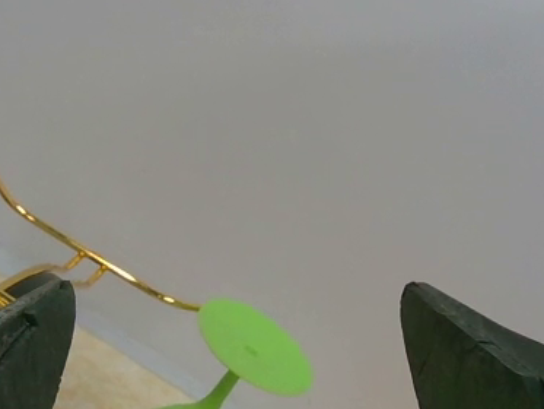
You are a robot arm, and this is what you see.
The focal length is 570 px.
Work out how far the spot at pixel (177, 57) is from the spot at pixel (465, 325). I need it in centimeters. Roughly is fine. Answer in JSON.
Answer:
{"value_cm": 50}
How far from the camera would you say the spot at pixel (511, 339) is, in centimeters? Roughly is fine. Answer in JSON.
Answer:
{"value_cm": 10}
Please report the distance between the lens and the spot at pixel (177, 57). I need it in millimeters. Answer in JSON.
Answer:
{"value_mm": 563}
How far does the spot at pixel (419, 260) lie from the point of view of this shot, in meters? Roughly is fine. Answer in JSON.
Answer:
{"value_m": 0.59}
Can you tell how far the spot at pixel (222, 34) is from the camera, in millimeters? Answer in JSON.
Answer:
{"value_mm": 549}
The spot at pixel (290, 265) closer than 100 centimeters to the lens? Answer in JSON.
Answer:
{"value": true}
